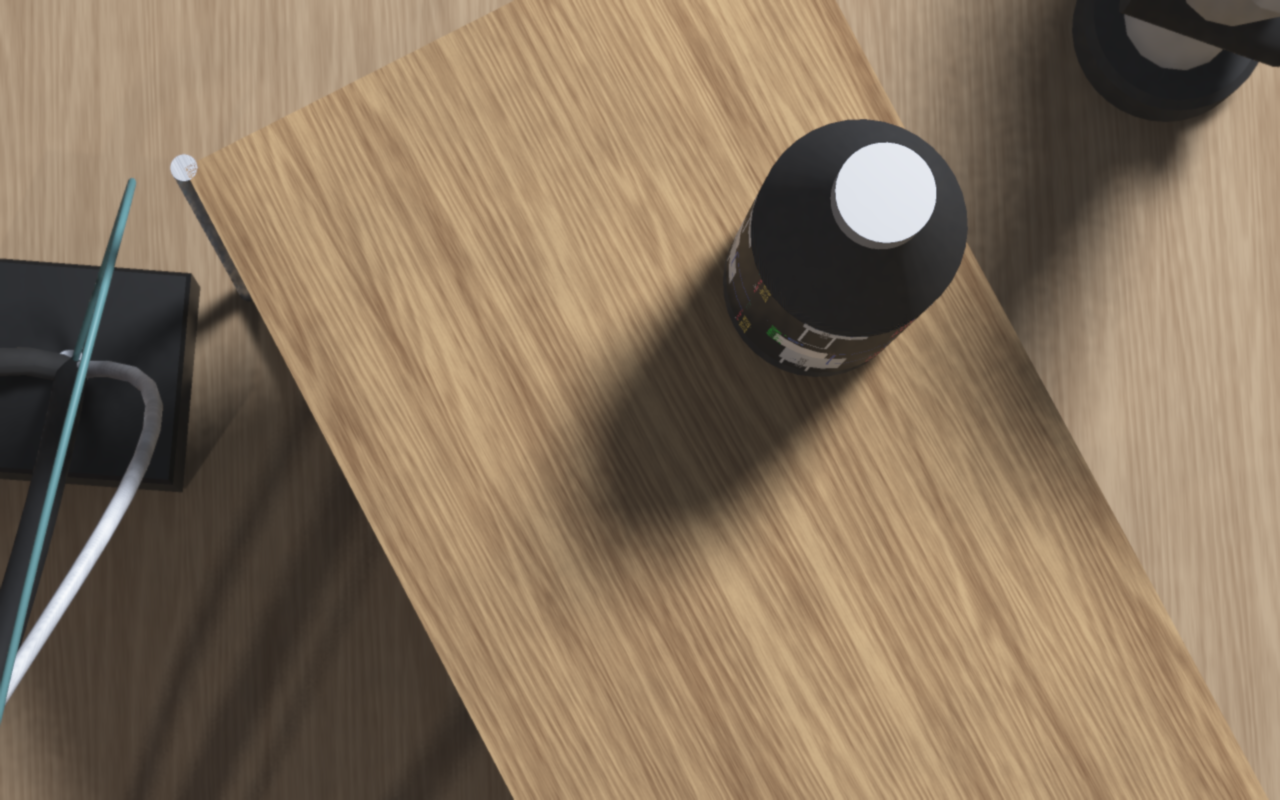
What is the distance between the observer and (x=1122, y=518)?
55.58 inches

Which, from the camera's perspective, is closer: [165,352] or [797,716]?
[797,716]

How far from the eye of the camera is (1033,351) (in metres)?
1.418

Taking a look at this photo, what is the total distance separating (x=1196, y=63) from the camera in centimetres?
138.9

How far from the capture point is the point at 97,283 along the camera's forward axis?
1299 millimetres

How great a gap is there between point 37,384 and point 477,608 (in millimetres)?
344

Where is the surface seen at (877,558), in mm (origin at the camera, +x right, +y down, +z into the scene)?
(84, 56, 1090)

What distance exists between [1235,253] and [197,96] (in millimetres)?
485

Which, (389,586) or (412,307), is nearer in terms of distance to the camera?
(412,307)

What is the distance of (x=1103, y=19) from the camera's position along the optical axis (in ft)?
4.593

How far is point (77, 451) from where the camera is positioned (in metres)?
1.342

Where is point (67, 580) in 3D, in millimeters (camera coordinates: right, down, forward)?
(-219, 69, 1177)

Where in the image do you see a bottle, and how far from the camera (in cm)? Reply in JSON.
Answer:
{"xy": [844, 247], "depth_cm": 93.5}

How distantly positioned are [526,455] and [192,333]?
0.336m

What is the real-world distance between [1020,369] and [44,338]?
468mm

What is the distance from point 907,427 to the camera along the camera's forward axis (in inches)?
43.14

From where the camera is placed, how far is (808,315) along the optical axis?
967 millimetres

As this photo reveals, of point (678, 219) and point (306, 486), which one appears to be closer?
point (678, 219)
